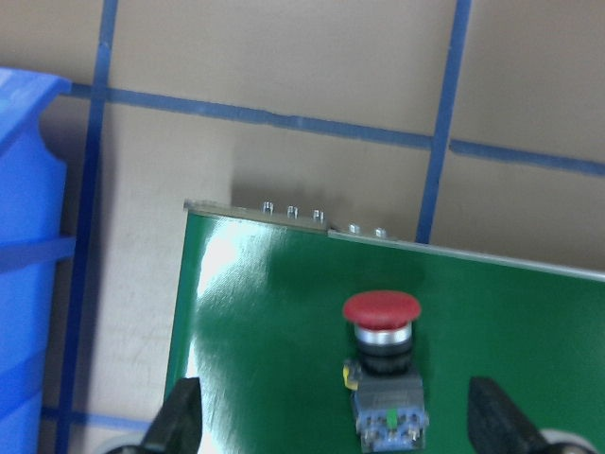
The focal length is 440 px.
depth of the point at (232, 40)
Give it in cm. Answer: about 30.4cm
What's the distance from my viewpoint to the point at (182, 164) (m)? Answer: about 0.311m
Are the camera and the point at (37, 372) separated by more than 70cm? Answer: no
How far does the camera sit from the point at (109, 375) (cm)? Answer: about 32.5cm
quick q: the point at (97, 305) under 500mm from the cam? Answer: yes
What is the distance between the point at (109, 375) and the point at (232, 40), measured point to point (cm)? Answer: about 26.0cm
